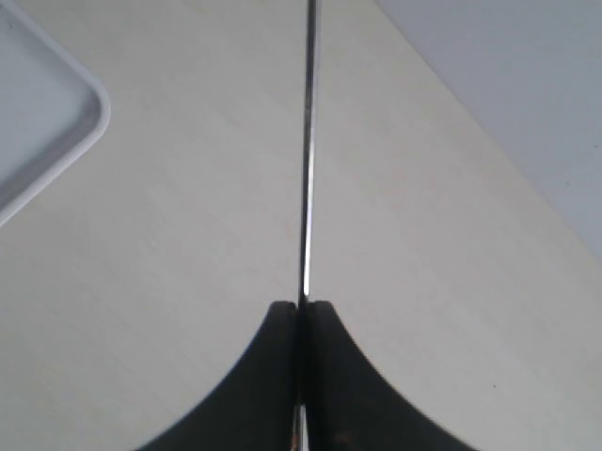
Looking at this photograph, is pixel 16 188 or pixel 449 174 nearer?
pixel 16 188

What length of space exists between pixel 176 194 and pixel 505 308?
0.32 m

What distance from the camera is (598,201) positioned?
1.504 ft

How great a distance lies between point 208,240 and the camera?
33.3cm

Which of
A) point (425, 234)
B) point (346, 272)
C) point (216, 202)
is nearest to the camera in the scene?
point (216, 202)

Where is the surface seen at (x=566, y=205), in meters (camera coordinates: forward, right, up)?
(0.486, 0.277, 0.002)

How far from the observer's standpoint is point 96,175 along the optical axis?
0.31 m

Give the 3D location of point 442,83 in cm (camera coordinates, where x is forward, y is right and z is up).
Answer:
(47.1, 14.4, 12.6)

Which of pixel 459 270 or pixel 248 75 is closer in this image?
pixel 248 75

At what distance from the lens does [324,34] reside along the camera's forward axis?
1.379 ft

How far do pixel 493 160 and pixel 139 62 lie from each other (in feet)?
1.14

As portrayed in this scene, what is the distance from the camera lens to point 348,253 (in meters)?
0.38

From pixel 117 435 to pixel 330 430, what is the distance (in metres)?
0.27

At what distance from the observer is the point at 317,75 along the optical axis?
0.41 m

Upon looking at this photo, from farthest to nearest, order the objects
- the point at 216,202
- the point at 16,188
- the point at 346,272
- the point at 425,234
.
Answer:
the point at 425,234 → the point at 346,272 → the point at 216,202 → the point at 16,188

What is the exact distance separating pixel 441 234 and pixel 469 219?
0.131 ft

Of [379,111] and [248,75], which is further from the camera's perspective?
[379,111]

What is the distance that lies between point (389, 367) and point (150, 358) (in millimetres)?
186

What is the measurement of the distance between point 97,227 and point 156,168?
5.7 cm

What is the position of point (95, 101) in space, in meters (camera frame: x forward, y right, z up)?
(0.317, -0.138, 0.072)

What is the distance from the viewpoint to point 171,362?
0.31m

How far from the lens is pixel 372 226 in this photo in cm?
39.6

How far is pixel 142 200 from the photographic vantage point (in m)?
0.32
